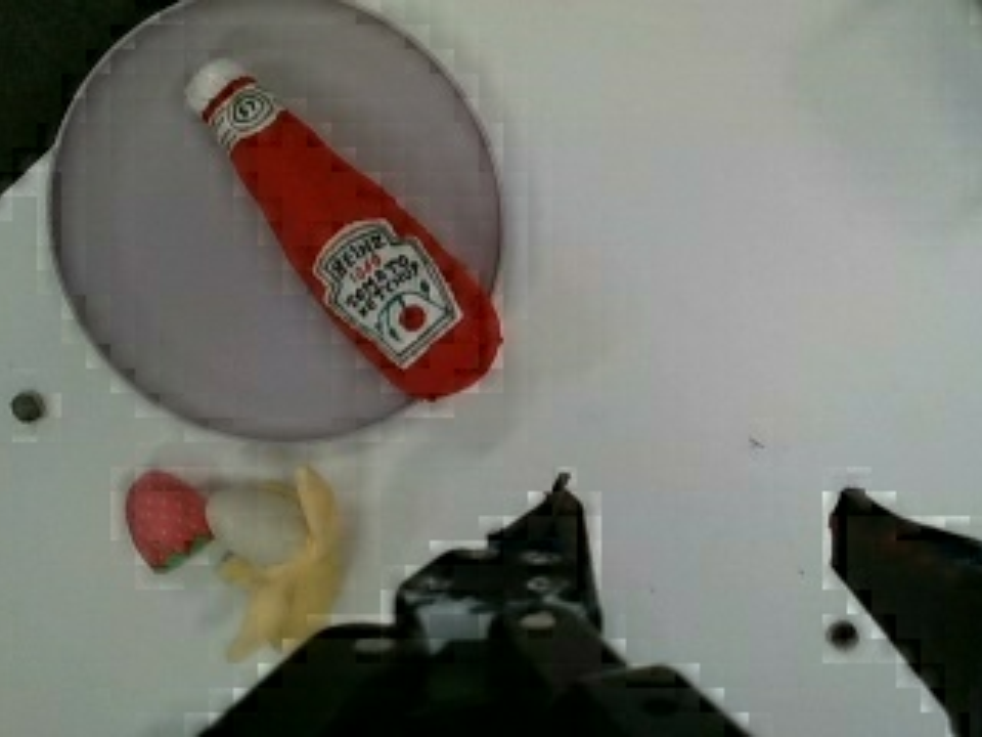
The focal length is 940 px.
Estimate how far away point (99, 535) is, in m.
0.54
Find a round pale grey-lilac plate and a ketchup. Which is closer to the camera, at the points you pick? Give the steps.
Round pale grey-lilac plate: at (154, 290), depth ≈ 53.5 cm
Ketchup: at (339, 256), depth ≈ 48.0 cm
Comparison: 48.0 < 53.5
Answer: ketchup
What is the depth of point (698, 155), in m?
0.56
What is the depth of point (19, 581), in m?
0.54
